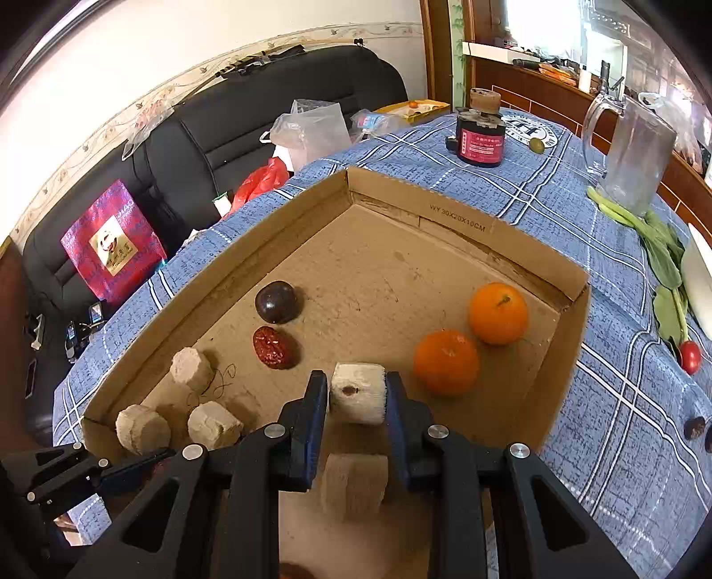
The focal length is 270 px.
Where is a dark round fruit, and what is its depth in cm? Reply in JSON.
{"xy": [276, 302], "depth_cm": 16.1}
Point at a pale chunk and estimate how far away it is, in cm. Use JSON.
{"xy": [358, 392], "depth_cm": 11.0}
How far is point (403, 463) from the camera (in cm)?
7.1
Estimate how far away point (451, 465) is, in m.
0.062
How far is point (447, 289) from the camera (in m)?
0.170
